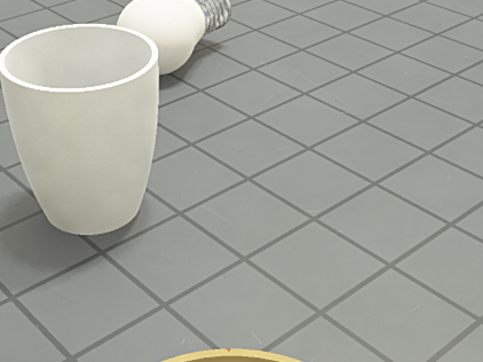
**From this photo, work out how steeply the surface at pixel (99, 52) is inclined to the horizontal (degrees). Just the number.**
88

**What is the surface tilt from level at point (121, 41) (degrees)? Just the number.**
90

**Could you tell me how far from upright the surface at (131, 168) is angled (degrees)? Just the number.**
9

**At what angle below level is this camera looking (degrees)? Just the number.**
34

